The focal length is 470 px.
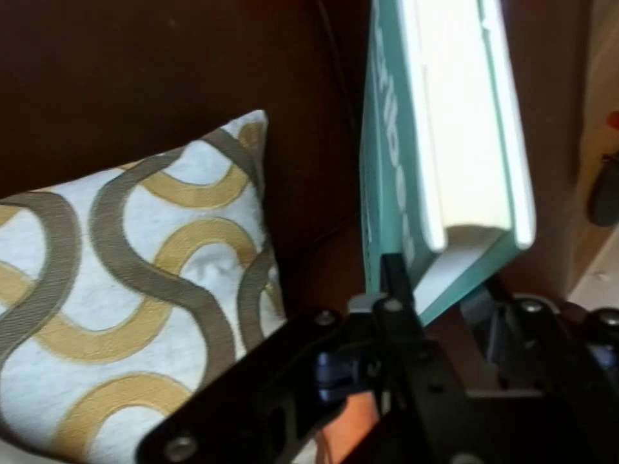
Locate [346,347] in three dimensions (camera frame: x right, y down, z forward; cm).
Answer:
(0.9, 2.9, 11.7)

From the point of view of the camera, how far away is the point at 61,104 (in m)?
0.366

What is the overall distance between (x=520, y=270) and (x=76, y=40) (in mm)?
462

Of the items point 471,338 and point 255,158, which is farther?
point 471,338

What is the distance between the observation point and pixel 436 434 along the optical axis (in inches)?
2.87

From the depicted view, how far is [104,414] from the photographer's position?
0.301 m

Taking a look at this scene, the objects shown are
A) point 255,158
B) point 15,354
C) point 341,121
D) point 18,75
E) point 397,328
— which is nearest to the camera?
point 397,328

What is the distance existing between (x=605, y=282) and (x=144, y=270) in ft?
6.927

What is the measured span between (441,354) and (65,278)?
0.286 meters

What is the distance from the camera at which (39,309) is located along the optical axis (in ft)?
1.010

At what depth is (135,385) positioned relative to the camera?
1.015 ft

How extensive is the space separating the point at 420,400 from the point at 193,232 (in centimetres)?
29.4

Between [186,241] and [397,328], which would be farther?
[186,241]

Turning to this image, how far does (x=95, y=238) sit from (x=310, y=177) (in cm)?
24.9

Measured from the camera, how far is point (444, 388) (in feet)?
0.284

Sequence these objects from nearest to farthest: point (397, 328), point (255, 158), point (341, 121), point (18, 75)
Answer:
point (397, 328) < point (18, 75) < point (255, 158) < point (341, 121)

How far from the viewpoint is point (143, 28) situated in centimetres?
37.2

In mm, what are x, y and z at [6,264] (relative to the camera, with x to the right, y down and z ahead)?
(-190, 21, 313)

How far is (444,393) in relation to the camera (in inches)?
3.36

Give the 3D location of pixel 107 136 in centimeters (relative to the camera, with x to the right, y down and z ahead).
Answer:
(-16.0, -7.6, 39.0)

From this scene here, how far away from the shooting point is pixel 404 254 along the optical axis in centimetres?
16.3

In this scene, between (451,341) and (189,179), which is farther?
(451,341)

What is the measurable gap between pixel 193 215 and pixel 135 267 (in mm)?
57
